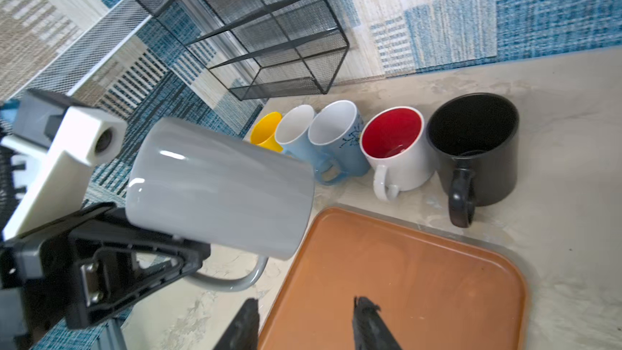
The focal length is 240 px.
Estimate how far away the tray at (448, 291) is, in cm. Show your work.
True span ~ 28.4 cm
Edges: (277, 298), (523, 337)
Span in pixels = sqrt((523 - 277)**2 + (337 - 298)**2) = 249 px
Depth = focal length * true span / span in pixels = 240 * 28.4 / 249 = 27.4 cm
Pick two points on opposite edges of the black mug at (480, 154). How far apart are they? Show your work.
True span ~ 12.0 cm
Edges: (463, 95), (495, 202)
Span in pixels = sqrt((495 - 463)**2 + (202 - 95)**2) = 112 px
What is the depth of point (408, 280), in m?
0.29
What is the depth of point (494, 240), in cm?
26.7
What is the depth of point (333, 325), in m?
0.31
